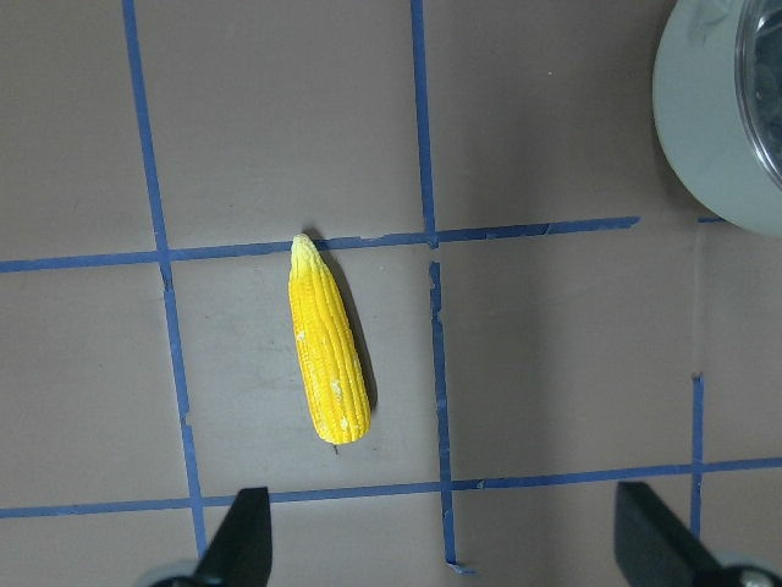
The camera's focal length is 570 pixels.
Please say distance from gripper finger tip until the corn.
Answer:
Looks like 13.4 inches.
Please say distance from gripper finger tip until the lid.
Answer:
Looks like 14.7 inches.
